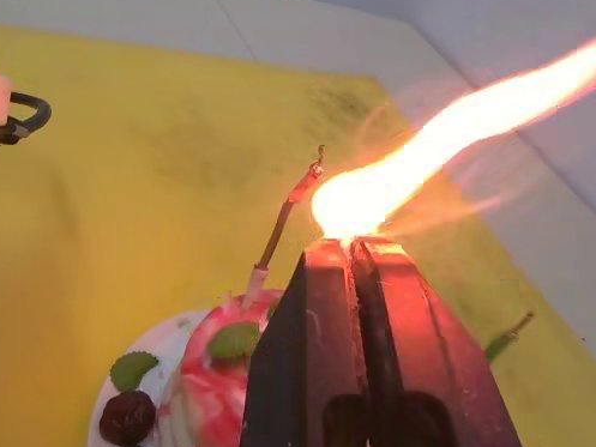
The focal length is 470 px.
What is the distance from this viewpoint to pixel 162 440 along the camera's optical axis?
0.571 ft

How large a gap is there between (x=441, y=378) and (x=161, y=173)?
26.9cm

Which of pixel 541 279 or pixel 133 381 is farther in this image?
pixel 541 279

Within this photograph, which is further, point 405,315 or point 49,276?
point 49,276

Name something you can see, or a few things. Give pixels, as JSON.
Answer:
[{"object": "tall flame", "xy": [488, 113]}]

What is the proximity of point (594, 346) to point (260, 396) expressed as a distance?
436 millimetres

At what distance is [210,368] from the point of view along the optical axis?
159mm

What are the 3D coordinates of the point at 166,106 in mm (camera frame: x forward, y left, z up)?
(352, 100, 90)

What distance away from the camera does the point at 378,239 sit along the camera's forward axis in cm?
9.2

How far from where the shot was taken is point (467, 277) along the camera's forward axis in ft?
1.192

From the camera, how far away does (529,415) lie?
29.7cm

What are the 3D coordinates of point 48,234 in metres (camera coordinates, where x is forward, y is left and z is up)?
(0.239, 0.127, -0.005)

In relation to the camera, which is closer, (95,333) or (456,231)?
(95,333)

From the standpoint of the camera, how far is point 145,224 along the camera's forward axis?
269 millimetres

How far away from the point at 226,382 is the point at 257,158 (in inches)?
8.70

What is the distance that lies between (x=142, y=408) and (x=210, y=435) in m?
0.047

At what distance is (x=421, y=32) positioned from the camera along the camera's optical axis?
805 mm

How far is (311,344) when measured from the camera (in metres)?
0.065
